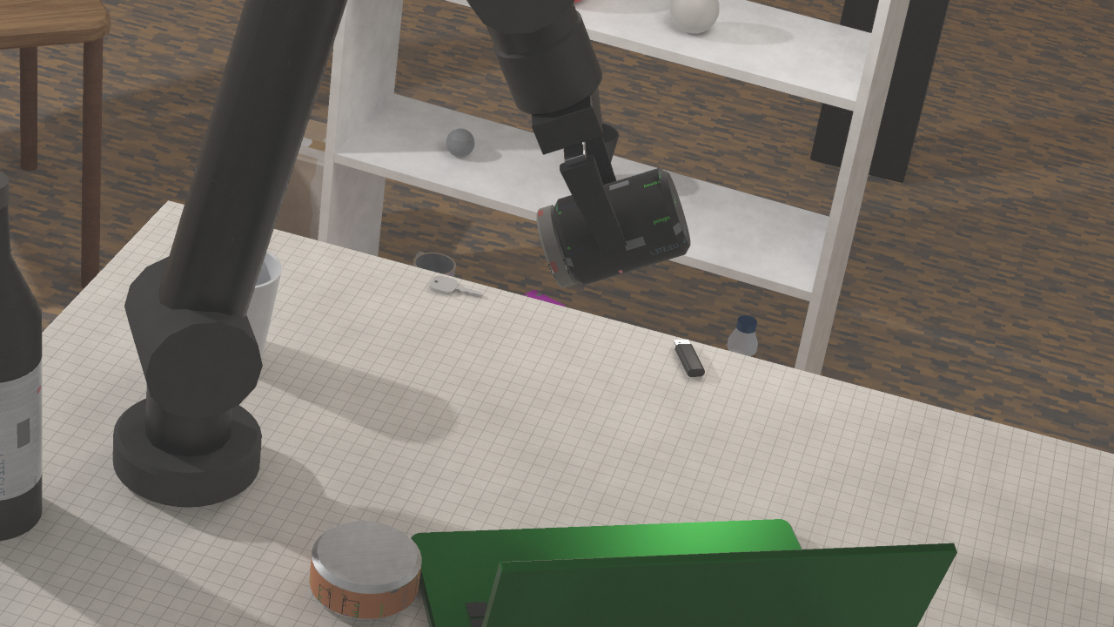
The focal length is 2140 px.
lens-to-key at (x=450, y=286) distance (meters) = 2.04
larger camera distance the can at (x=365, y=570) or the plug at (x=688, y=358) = plug
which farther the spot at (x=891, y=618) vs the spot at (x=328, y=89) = spot at (x=328, y=89)
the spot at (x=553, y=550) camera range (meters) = 1.72
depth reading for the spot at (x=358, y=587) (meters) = 1.62
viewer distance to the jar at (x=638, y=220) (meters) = 1.73
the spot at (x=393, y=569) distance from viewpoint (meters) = 1.64
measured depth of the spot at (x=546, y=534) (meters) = 1.73
